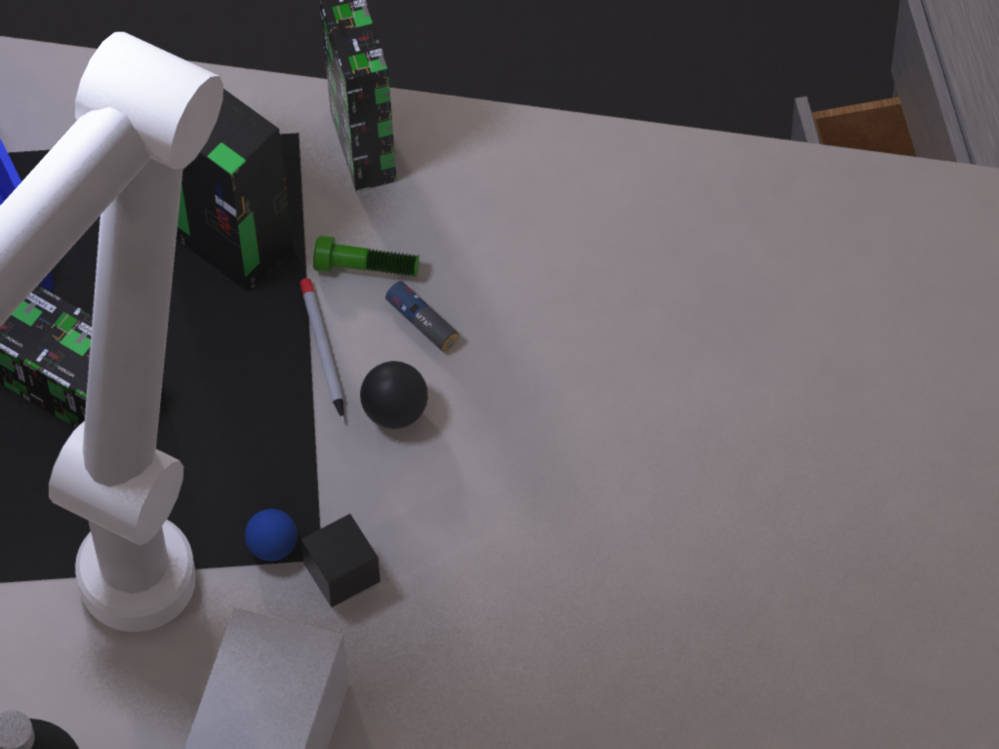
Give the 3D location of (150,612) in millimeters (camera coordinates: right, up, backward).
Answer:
(-282, -193, -3225)

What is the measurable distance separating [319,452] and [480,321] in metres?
0.183

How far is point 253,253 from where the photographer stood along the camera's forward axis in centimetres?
336.8

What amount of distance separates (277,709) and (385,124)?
0.545m

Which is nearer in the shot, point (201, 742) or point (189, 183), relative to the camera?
point (201, 742)

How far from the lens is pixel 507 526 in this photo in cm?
329.5

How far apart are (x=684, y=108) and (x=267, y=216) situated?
1.279 metres

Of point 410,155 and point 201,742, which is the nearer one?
point 201,742

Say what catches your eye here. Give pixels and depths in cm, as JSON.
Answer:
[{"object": "pen", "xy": [323, 345], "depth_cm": 336.8}, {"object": "cube", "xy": [340, 560], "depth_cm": 323.1}]

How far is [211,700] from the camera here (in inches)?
122.86

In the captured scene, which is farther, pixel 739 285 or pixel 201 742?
pixel 739 285

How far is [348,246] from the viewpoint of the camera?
3.402 m

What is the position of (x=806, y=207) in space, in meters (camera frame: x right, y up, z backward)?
(0.264, 0.144, -3.440)

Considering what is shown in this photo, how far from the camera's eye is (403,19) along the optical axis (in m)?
4.616

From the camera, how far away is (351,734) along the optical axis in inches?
126.23

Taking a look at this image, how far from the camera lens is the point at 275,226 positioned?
337.3 centimetres

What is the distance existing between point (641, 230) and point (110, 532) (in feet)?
1.885

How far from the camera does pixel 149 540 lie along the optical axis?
3.169 m
